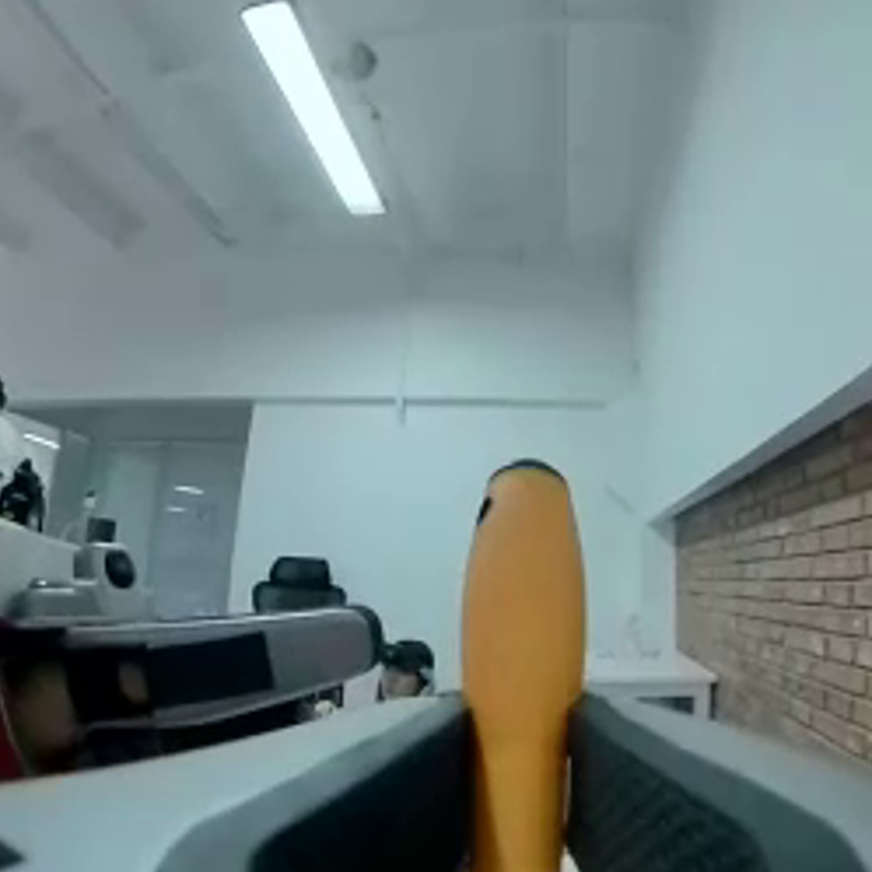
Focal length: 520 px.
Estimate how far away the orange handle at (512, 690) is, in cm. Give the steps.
True span ≈ 2.4 cm
Endpoints: (462, 690), (578, 692)
Span in pixels = √((578 − 462)² + (692 − 690)²) = 116 px
Distance from the camera = focal length × true span ÷ span in pixels = 520 × 2.4 ÷ 116 = 10.8 cm
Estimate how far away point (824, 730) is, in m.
1.009
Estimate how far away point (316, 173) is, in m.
2.815
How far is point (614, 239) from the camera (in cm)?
319.3
